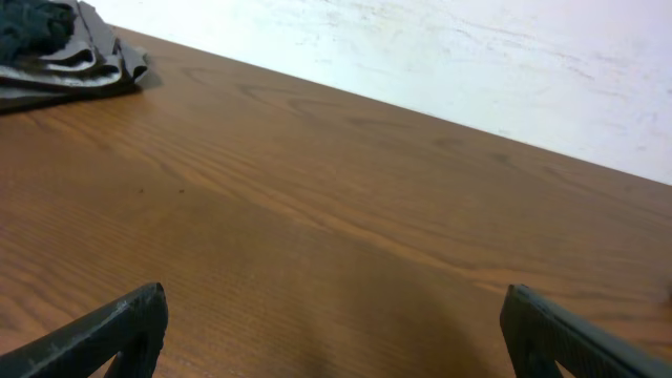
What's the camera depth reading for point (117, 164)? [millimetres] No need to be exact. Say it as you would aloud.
Three hundred sixty-five millimetres
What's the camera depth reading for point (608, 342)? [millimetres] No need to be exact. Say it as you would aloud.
Sixty-four millimetres
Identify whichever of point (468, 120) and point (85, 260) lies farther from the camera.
Point (468, 120)
